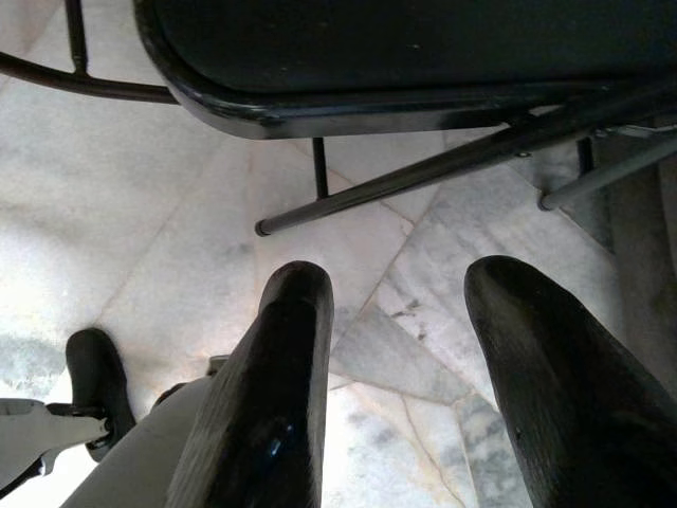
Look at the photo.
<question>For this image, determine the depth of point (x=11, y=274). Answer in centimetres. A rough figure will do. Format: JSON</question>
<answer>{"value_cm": 63}</answer>
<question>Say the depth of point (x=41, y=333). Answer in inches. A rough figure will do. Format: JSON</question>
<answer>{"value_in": 25}</answer>
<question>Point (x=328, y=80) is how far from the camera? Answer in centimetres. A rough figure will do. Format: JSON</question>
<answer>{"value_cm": 23}</answer>
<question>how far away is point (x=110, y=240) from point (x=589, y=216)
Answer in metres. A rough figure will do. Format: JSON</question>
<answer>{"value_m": 0.75}</answer>
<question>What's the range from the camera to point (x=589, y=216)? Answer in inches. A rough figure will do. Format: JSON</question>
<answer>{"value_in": 27}</answer>
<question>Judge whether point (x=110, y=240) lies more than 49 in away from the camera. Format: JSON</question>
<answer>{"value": false}</answer>
